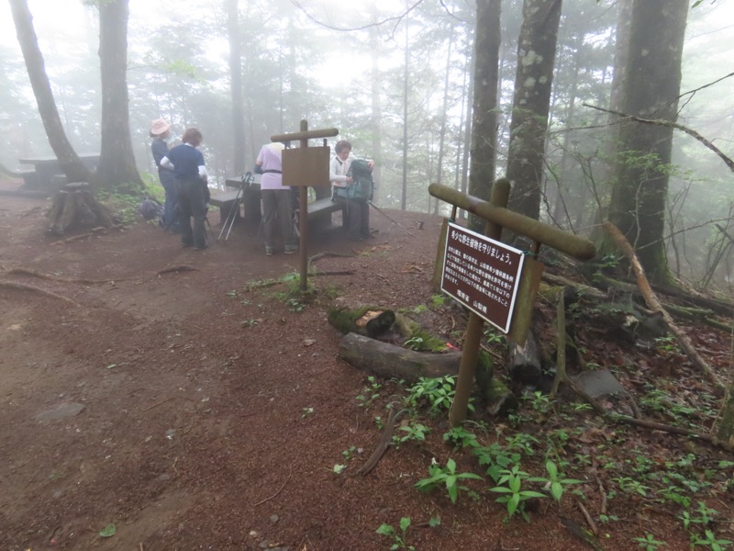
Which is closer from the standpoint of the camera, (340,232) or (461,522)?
(461,522)

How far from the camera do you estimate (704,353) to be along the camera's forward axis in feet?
15.1

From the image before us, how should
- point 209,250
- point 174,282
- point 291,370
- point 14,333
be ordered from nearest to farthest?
1. point 291,370
2. point 14,333
3. point 174,282
4. point 209,250

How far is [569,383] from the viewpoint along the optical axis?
360 centimetres

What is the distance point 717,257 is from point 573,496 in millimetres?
6132

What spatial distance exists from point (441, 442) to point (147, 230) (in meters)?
9.59

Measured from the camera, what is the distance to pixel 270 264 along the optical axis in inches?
309

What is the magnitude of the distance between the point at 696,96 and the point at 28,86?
167 ft

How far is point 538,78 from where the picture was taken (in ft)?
19.1

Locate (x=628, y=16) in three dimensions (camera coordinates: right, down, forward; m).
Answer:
(7.53, -7.45, 11.21)

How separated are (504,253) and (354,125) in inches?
933

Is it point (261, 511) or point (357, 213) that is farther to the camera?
point (357, 213)

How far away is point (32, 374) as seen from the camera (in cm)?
424

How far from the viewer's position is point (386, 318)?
4.34m

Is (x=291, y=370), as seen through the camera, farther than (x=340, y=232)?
No

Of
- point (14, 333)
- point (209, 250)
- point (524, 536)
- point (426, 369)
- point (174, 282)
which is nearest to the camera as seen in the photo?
point (524, 536)

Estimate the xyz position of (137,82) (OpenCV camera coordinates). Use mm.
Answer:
(-15752, -13237, 26734)

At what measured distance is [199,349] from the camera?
4742 mm

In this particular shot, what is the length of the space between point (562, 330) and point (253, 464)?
124 inches

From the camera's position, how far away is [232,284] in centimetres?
674

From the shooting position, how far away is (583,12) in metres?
14.7

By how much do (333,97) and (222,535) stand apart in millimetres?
29094

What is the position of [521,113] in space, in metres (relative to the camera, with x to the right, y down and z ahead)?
(2.31, -2.42, 5.82)
